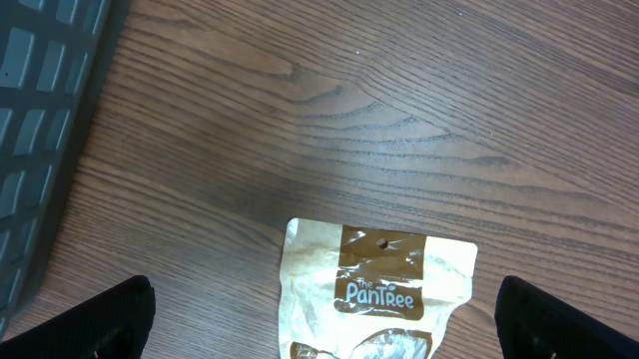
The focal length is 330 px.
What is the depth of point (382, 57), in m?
0.242
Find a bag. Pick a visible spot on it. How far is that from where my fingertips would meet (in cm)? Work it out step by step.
Where the fingertips would meet: at (316, 295), depth ≈ 9.5 cm
Bag: at (377, 283), depth ≈ 26.9 cm
Ahead = object depth - fingertip depth = 26.9 - 9.5 = 17.4 cm
Right of the fingertips ≈ 4.9 cm
Down from the fingertips ≈ 5.2 cm
Total distance = sqrt(ahead^2 + right^2 + down^2) = sqrt(17.4^2 + 4.9^2 + 5.2^2) = 18.8 cm
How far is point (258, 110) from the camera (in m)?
0.244
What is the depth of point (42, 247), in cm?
23.1
